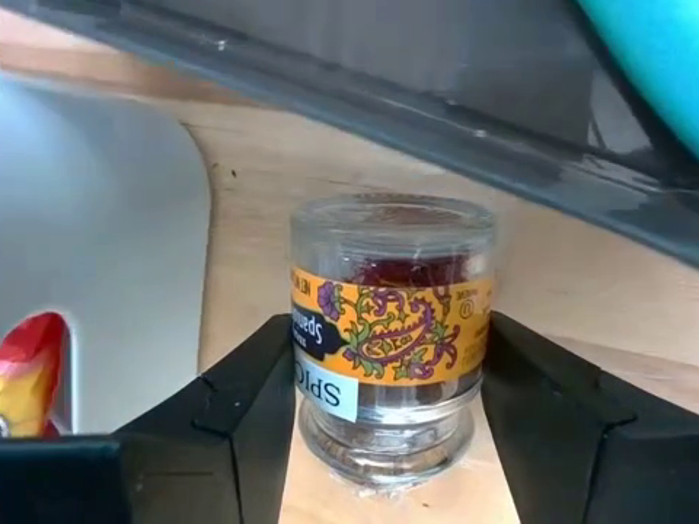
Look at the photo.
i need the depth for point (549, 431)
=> Its depth is about 0.072 m.
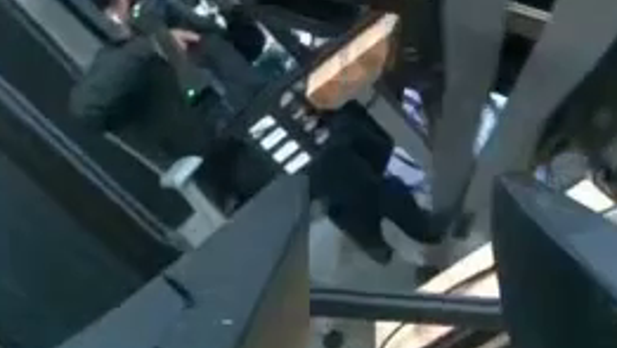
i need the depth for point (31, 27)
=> Its depth is about 3.863 m.
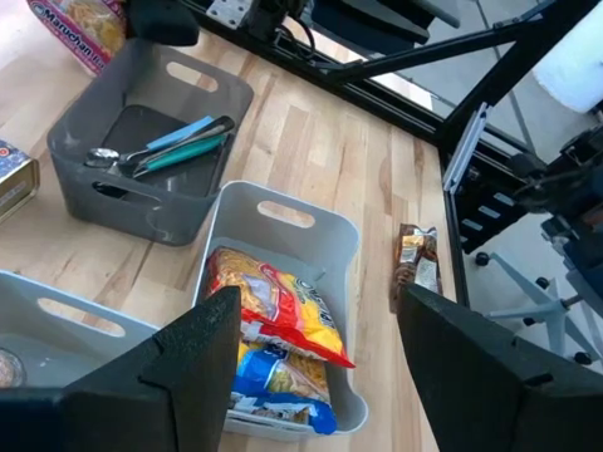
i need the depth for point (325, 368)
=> Its depth is about 0.331 m.
